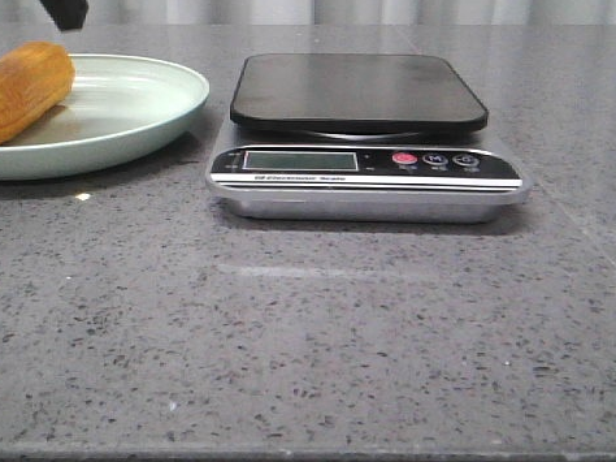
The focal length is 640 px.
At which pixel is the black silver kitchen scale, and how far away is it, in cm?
(342, 129), 32.3 cm
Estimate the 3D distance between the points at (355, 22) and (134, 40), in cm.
29.2
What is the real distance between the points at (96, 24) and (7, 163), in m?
0.518
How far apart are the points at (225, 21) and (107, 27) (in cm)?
15.0
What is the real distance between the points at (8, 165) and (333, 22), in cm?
60.5
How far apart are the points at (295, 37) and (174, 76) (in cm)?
34.4
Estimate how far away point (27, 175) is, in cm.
31.3
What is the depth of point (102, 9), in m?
0.781
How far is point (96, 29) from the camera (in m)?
0.781
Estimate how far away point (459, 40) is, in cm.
83.6
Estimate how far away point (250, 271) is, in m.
0.294
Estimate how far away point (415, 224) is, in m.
0.288
